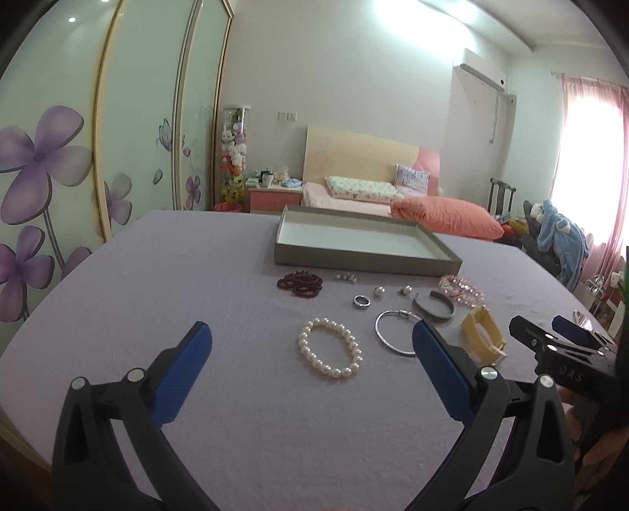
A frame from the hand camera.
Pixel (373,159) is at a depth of 2.2 m.
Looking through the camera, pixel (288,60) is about 1.7 m away.
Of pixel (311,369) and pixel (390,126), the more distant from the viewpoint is pixel (390,126).
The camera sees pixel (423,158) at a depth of 2.2 m.
